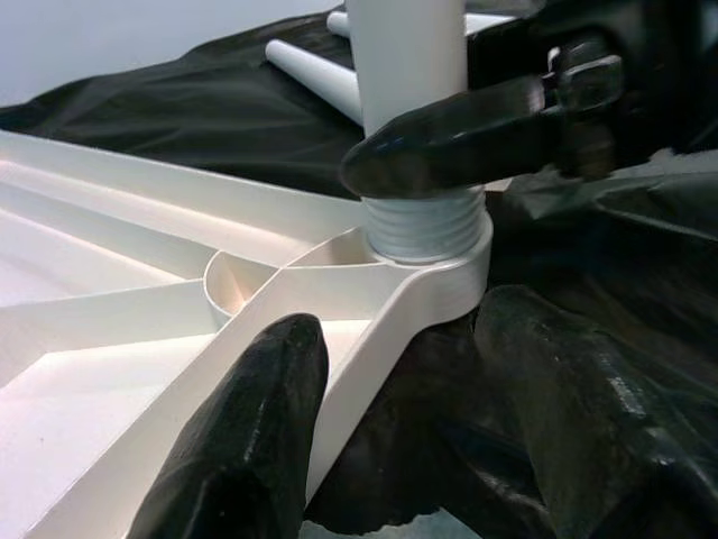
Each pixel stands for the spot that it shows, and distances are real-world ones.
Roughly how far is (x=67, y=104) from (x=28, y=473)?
1.383ft

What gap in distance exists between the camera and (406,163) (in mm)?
138

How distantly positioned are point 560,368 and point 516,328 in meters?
0.016

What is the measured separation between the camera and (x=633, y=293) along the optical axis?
0.185 meters

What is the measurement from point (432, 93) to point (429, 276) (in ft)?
0.207

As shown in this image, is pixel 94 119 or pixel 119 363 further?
pixel 94 119

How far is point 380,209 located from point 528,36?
7.2cm

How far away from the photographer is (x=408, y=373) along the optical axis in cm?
17.2

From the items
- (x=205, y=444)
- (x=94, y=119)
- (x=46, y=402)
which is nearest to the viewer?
(x=205, y=444)

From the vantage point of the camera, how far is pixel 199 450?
0.059 metres

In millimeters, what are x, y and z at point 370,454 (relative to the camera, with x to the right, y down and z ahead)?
(1, 61, 150)

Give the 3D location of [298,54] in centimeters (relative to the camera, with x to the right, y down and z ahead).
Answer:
(-6.5, -20.2, 42.4)

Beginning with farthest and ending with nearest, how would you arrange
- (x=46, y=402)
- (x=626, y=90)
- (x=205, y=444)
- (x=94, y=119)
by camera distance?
(x=94, y=119) > (x=46, y=402) > (x=626, y=90) > (x=205, y=444)

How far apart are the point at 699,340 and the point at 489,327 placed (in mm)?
116

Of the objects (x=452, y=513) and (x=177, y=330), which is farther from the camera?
(x=177, y=330)

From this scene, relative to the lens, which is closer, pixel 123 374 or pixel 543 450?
pixel 543 450

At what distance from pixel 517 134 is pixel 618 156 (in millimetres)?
33

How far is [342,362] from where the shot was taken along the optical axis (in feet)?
0.456

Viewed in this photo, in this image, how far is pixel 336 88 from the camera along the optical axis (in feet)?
1.157

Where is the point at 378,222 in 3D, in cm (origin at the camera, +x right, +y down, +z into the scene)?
(0.4, -1.7, 16.9)

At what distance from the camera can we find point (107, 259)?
245mm

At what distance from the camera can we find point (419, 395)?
0.539ft

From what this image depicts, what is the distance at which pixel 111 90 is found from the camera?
0.461 m
